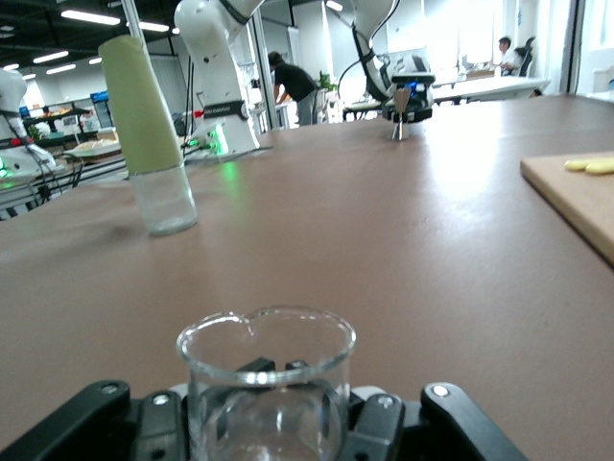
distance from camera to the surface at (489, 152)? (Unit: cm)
65.9
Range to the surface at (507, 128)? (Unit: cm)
85.1
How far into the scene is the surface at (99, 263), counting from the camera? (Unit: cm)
42.3
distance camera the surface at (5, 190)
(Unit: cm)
128.8
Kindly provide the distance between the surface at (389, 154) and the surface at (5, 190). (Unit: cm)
133.6
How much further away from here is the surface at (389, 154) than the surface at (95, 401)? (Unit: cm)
67.1
